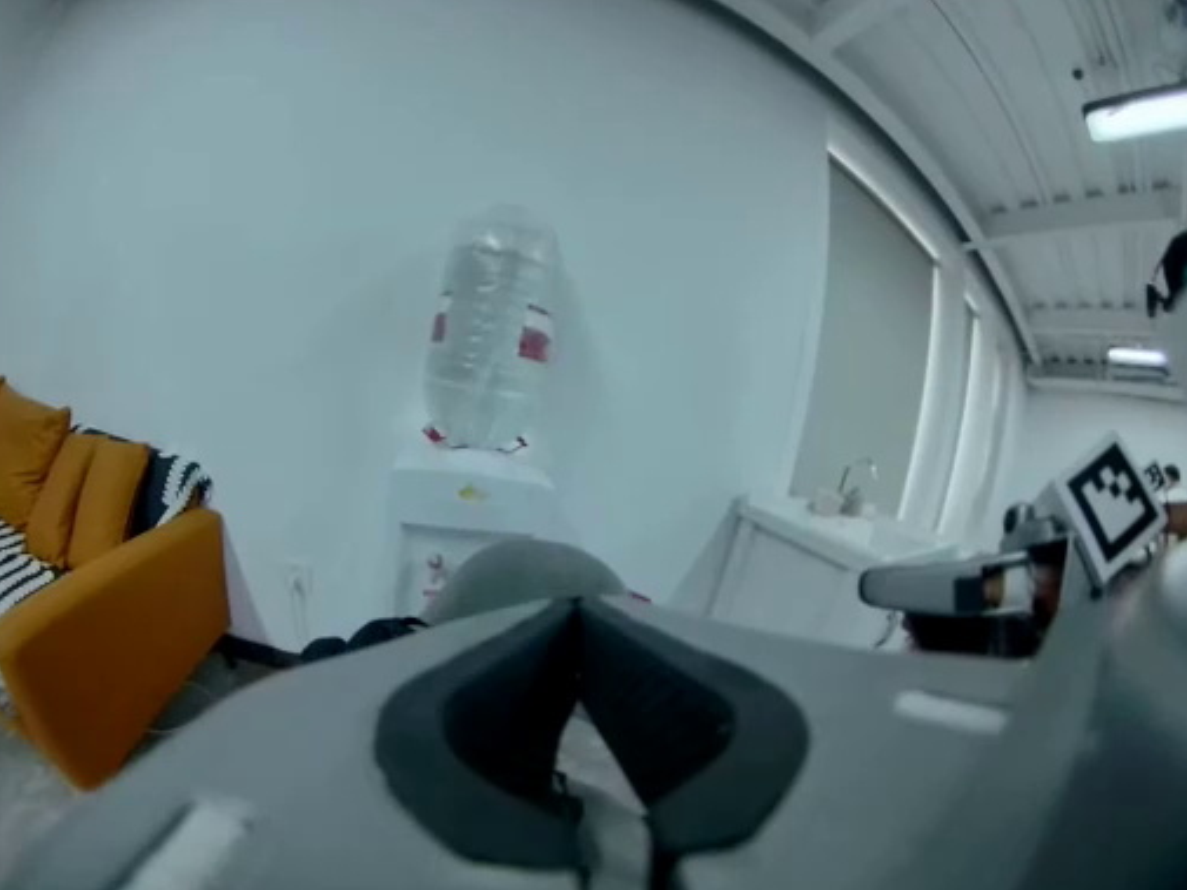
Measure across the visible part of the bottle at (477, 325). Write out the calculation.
Real size ≈ 21.8 cm
Edges: (436, 319), (550, 337)
Size in the image = sqrt((550 - 436)^2 + (337 - 319)^2) = 115 px
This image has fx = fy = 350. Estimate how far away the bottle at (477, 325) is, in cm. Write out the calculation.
Depth = focal length * real size / size in the image = 350 * 21.8 / 115 = 66.3 cm
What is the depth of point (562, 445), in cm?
93.4
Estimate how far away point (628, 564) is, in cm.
103.6
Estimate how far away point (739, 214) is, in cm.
99.4
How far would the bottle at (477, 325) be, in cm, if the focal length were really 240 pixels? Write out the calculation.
Depth = focal length * real size / size in the image = 240 * 21.8 / 115 = 45.5 cm
